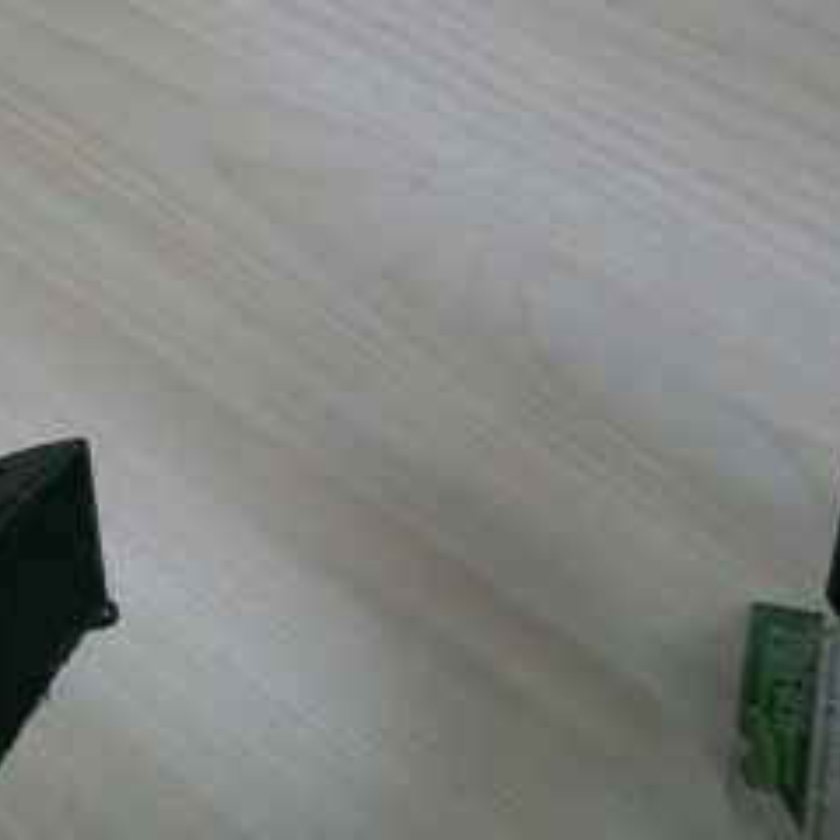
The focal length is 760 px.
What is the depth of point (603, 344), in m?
0.19
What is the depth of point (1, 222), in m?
0.21
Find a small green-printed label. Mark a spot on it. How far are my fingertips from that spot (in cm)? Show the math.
Where the fingertips would meet: at (454, 463), depth ≈ 11.2 cm
Small green-printed label: at (778, 684), depth ≈ 16.7 cm
Forward = object depth - fingertip depth = 16.7 - 11.2 = 5.5 cm
Right of the fingertips ≈ 7.6 cm
Down from the fingertips ≈ 5.2 cm
Straight-line distance = sqrt(forward^2 + right^2 + down^2) = sqrt(5.5^2 + 7.6^2 + 5.2^2) = 10.7 cm
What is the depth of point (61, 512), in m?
0.08
